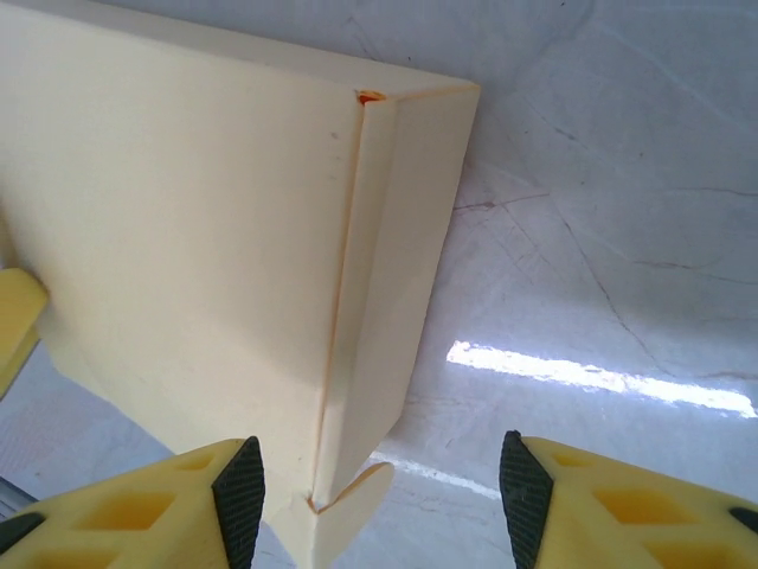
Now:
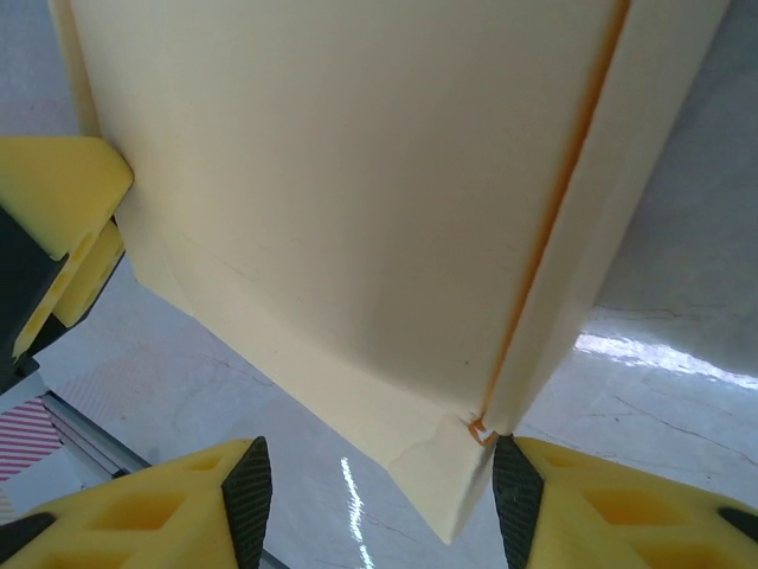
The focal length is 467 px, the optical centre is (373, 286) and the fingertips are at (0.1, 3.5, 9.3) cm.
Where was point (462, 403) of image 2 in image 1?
[301, 484]
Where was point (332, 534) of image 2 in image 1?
out of view
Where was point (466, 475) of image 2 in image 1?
[311, 534]
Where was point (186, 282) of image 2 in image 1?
[98, 374]
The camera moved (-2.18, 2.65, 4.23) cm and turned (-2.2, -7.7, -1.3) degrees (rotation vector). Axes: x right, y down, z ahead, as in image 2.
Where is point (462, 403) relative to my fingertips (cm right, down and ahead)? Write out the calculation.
In image 1: (301, 484)
Lens distortion: small
Corrected for the turn = (301, 484) rotated by (2.2, 7.7, 1.3) degrees = (361, 460)
Parallax in x = 361 - 462 = -101 px
Pixels from centre = 361 - 373 = -12 px
Depth = (focal length · move right - pixels from centre · move ahead) / parallax = (467 · (-2.18) - (-12) · 4.23) / (-101) = (-1018.06 - (-50.76)) / (-101) = -967.3 / (-101) = 9.6 cm
Right of the camera = (x - centre x) · depth / focal length = (462 - 373) · 9.6 / 467 = 1.8 cm
Down from the camera = (y - centre y) · depth / focal length = (403 - 286) · 9.6 / 467 = 2.4 cm
From the fingertips = (right, down, depth) - fingertips = (1.8, 2.4, 9.6) - (0.1, 3.5, 9.3) = (1.7, -1.1, 0.3) cm
Between the fingers? maybe
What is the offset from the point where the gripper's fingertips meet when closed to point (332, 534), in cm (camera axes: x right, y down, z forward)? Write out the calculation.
In image 1: out of view, so can't triangulate
Estimated depth ≈ 24.1 cm
Right of the camera = (x - centre x) · depth / focal length = (332 - 373) · 24.1 / 467 = -2.1 cm
Down from the camera = (y - centre y) · depth / focal length = (534 - 286) · 24.1 / 467 = 12.8 cm
From the fingertips = (right, down, depth) - fingertips = (-2.1, 12.8, 24.1) - (0.1, 3.5, 9.3) = (-2.2, 9.3, 14.8) cm
Between the fingers? no
